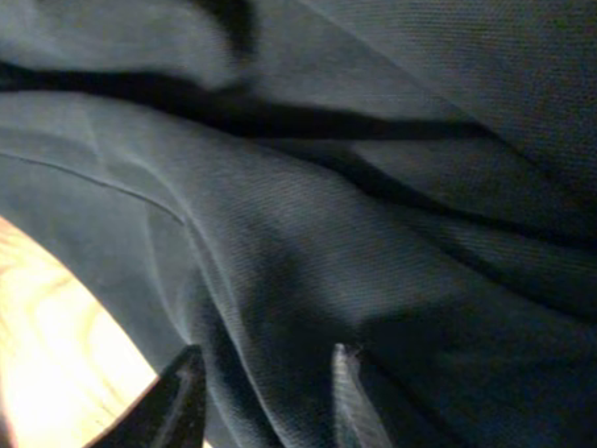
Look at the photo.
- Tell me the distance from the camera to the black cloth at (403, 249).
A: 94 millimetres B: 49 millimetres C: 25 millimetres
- A
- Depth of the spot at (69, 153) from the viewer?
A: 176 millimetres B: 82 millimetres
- A
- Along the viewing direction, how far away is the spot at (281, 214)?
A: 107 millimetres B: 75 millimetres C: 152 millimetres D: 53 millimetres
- A
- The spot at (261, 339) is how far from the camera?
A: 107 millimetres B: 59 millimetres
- A
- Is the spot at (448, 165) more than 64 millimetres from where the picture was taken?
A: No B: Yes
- B
